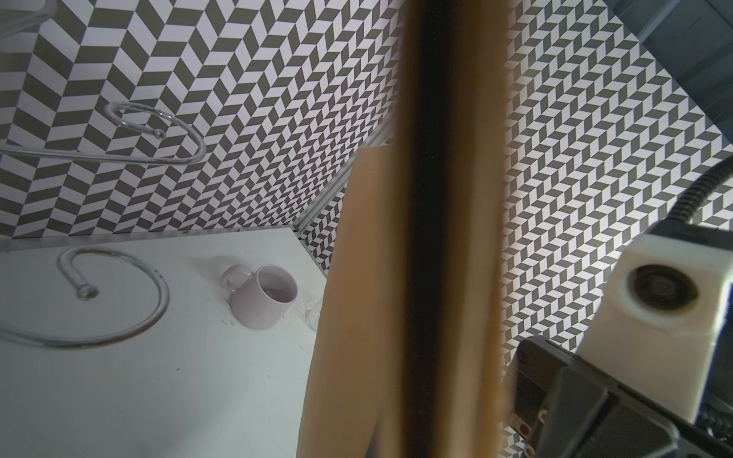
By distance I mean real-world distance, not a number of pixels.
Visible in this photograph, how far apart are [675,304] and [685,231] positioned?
0.03 metres

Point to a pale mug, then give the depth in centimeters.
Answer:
[263,297], 48.3 centimeters

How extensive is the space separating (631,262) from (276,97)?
0.50 meters

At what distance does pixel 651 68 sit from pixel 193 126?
0.90 metres

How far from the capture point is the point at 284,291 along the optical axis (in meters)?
0.55

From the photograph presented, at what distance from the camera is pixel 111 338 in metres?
0.36

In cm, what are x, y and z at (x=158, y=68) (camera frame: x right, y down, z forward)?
(-27.4, -19.8, 30.5)

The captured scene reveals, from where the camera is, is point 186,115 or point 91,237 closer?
point 186,115

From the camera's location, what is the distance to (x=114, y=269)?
1.326 ft

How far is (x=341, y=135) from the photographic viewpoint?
0.64 metres

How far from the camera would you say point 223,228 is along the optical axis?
615mm

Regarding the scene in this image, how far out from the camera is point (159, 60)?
300 millimetres

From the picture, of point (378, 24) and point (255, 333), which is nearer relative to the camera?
point (378, 24)

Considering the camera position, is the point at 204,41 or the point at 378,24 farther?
the point at 378,24

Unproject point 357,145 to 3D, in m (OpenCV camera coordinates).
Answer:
(-0.085, -0.265, 0.721)

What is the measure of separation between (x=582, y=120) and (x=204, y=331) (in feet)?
2.93

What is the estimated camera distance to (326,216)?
2.680 ft

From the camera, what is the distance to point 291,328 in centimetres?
58.7
